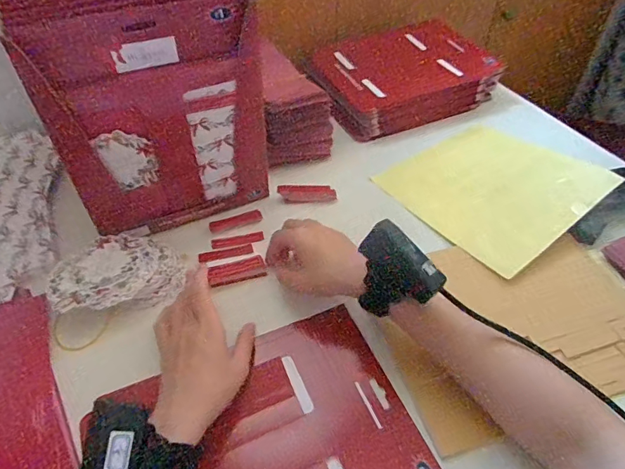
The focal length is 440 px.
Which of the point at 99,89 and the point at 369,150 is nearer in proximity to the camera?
the point at 99,89

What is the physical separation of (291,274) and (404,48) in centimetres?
50.1

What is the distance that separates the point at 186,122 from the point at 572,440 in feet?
1.39

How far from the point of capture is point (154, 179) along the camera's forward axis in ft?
1.51

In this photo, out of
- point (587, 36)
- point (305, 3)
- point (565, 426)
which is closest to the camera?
point (565, 426)

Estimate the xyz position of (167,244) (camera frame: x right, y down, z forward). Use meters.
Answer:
(-0.161, 0.011, 0.490)

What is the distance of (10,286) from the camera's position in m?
0.44

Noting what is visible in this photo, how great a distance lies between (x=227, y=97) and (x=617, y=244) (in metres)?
0.45

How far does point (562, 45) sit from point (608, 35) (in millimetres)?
111

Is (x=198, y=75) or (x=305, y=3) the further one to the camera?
(x=305, y=3)

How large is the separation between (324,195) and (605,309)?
0.33m

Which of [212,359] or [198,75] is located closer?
[212,359]

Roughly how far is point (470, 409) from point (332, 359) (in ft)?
0.41

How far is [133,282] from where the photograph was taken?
0.43m

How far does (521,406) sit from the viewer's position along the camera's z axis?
13.37 inches

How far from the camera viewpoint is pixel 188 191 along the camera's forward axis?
1.617 feet

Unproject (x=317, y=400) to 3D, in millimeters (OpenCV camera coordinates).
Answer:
(5, 146, 387)

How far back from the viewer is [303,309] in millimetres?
423

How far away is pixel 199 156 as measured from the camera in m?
0.47

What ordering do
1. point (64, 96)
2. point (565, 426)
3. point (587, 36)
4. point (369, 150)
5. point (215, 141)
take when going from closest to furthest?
point (565, 426), point (64, 96), point (215, 141), point (369, 150), point (587, 36)

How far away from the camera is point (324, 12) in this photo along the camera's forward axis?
2.410 feet

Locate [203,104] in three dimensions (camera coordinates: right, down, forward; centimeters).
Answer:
(-10.7, -12.8, 43.3)

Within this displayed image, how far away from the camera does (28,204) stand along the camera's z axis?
0.52 m
